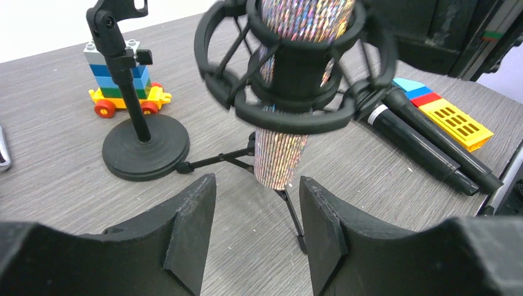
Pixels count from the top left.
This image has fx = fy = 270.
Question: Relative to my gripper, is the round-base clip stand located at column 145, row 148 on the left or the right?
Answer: Left

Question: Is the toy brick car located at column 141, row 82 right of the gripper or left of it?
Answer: Left

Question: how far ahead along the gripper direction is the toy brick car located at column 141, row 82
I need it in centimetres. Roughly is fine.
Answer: Roughly 23 cm

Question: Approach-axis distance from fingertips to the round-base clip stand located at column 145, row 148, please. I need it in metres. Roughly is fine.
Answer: Roughly 0.14 m

